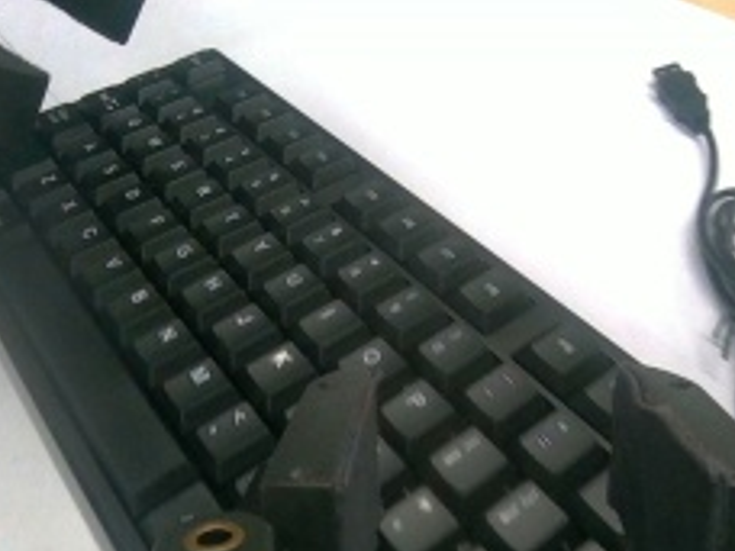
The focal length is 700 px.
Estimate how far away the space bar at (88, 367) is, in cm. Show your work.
Real size ≈ 1.5 cm
Endpoints: (57, 386), (110, 355)
Apparent size = √((110 - 57)² + (386 - 355)²) = 61 px
Depth = focal length · real size / apparent size = 700 · 1.5 / 61 = 17.2 cm
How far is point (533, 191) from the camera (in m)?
0.259
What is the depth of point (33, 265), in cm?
21.1
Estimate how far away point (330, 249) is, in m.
0.206
